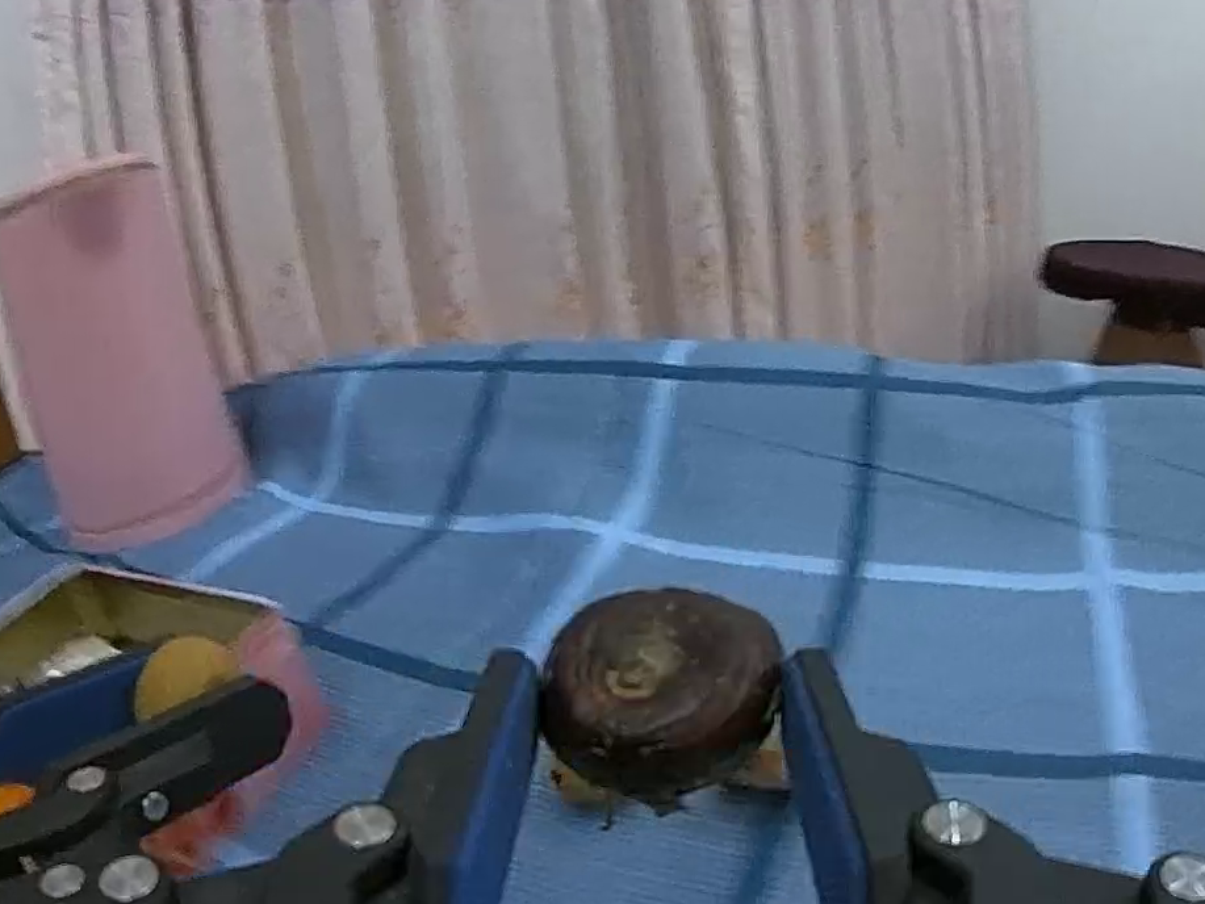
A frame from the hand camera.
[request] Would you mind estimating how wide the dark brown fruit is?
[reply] A grasp on the dark brown fruit requires a jaw opening of about 3.5 centimetres.
